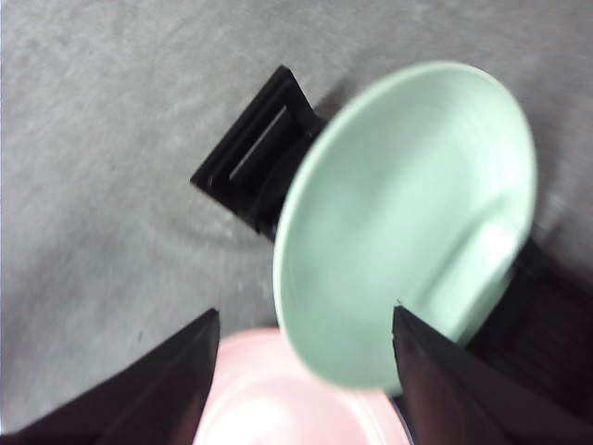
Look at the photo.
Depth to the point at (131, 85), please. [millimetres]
I'd estimate 473 millimetres.

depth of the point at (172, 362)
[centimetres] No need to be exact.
Approximately 9 centimetres.

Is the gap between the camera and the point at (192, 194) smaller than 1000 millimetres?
yes

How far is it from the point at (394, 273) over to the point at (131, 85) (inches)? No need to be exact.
My estimate is 15 inches.

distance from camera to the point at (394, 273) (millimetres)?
Around 281 millimetres.

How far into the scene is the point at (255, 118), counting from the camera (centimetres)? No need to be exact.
It's about 32 centimetres away.

